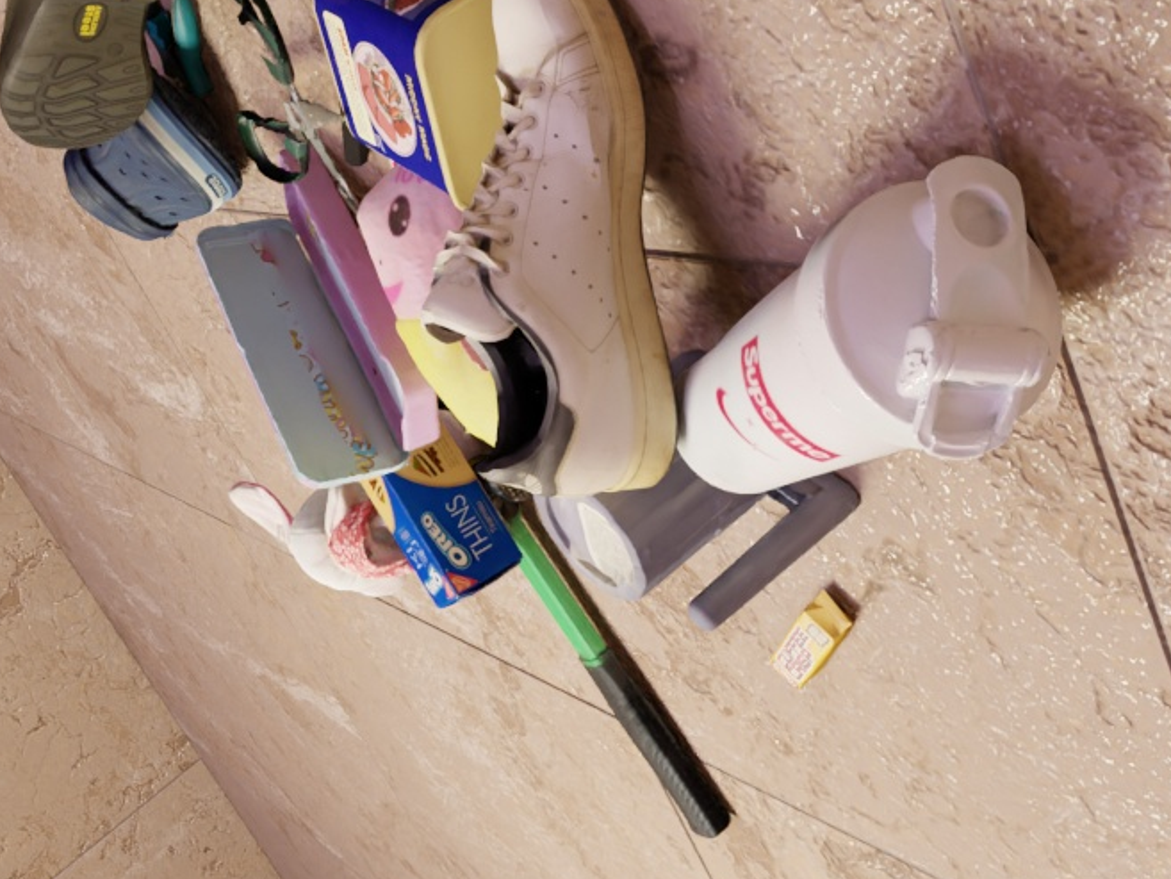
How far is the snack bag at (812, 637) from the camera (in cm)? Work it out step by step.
Edge pixels: (836, 592), (776, 672)
Actual span parallel to the image plane ≈ 5.4 cm
Span in the image = √((836 - 776)² + (672 - 592)²) = 100 px
Focal length ≈ 1640 px
Distance = focal length × actual span / span in the image = 1640 × 5.4 / 100 = 88.6 cm
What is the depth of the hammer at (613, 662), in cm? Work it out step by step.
Edge pixels: (486, 484), (720, 834)
Actual span parallel to the image plane ≈ 29.2 cm
Span in the image = √((720 - 486)² + (834 - 484)²) = 421 px
Distance = focal length × actual span / span in the image = 1640 × 29.2 / 421 = 113.7 cm
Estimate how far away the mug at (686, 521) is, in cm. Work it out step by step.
Edge pixels: (540, 507), (832, 531)
Actual span parallel to the image plane ≈ 14.3 cm
Span in the image = √((832 - 540)² + (531 - 507)²) = 293 px
Distance = focal length × actual span / span in the image = 1640 × 14.3 / 293 = 80.0 cm
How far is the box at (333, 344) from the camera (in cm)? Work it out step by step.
Edge pixels: (285, 192), (407, 462)
Actual span parallel to the image plane ≈ 18.1 cm
Span in the image = √((407 - 285)² + (462 - 192)²) = 296 px
Distance = focal length × actual span / span in the image = 1640 × 18.1 / 296 = 100.3 cm
